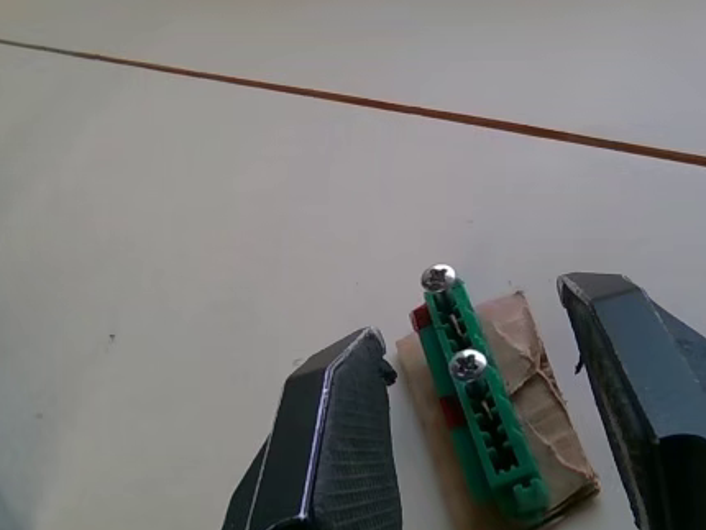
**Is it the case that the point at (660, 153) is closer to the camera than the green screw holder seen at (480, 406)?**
no

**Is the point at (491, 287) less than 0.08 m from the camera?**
no

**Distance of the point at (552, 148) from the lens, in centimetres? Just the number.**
14.7

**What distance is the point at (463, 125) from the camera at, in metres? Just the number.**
0.159

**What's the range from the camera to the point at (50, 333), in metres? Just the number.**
0.180

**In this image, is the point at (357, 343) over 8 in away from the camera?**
no

